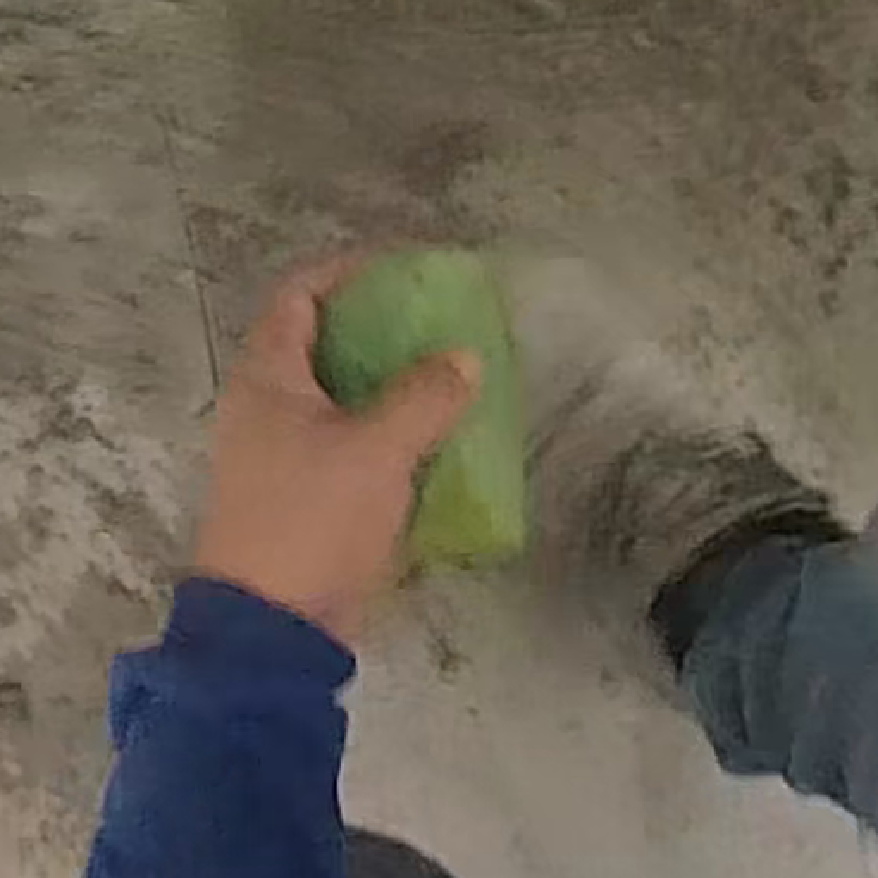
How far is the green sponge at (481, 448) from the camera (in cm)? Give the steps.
Edges: (393, 252), (456, 565)
True size ≈ 10.5 cm
Size in the image = √((456 − 393)² + (565 − 252)²) = 319 px
Focal length ≈ 1290 px
Distance from the camera = focal length × true size ÷ size in the image = 1290 × 10.5 ÷ 319 = 42.5 cm
